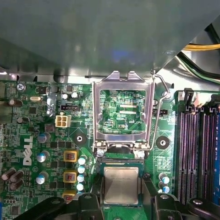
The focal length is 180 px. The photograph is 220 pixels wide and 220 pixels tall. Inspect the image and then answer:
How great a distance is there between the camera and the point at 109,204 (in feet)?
0.511

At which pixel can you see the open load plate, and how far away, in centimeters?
(97, 115), 15.0 centimeters

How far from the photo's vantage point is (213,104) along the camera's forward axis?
0.481 ft

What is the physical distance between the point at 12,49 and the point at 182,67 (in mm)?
142

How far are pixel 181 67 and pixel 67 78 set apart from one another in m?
0.109

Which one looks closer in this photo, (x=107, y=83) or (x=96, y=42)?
(x=96, y=42)

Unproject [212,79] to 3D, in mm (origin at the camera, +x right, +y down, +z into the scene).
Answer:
(92, -28, 161)

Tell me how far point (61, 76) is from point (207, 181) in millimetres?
162

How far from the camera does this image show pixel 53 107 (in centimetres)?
16.4

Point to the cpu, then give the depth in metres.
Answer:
(121,185), 0.153 metres

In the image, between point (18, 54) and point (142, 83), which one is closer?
point (18, 54)

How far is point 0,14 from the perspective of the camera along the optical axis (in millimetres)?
69

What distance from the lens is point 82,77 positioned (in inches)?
6.74

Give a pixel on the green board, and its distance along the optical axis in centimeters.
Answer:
[34,115], 16.4 centimeters

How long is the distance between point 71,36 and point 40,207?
8.8 centimetres

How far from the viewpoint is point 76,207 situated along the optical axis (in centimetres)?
9.9

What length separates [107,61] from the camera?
0.404ft

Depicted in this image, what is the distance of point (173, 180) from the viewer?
0.529 ft

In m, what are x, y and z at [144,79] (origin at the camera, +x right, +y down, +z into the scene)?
(0.032, -0.029, 0.167)

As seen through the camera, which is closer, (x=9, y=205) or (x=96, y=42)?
(x=96, y=42)
